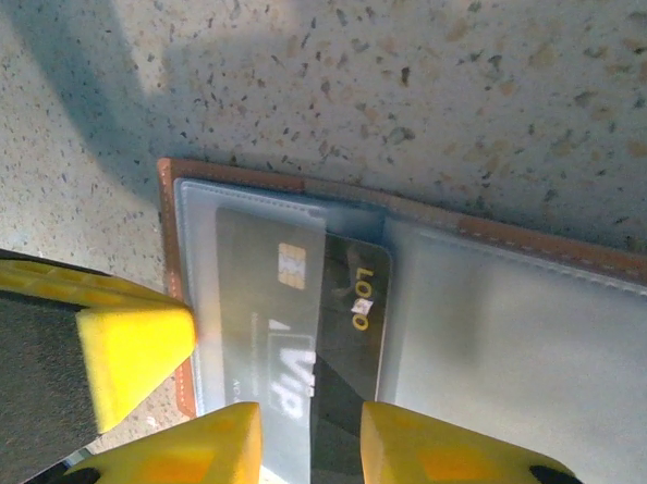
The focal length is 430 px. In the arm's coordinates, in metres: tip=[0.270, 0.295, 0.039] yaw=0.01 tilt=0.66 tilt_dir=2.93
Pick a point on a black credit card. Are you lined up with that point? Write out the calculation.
Black credit card: pixel (352, 327)
Going straight down, the gripper lands at: (352, 386)
Gap right in the picture ≈ -0.001 m
Gap up in the picture ≈ 0.016 m
Picture right, in the arm's axes = (cos(yaw), sin(yaw)) = (cos(0.01), sin(0.01)) = (1.000, 0.010)
Picture up, in the arm's axes = (-sin(yaw), cos(yaw)) = (-0.010, 1.000)
Move = gap right * picture right + gap up * picture up = -0.001 * (1.000, 0.010) + 0.016 * (-0.010, 1.000) = (-0.001, 0.016) m
Target = tip + move = (0.270, 0.295) + (-0.001, 0.016) = (0.269, 0.311) m
Length of the move = sqrt((-0.001)^2 + 0.016^2) = 0.016 m
Lined up (within 0.02 m)? 0.016 < 0.02, so yes
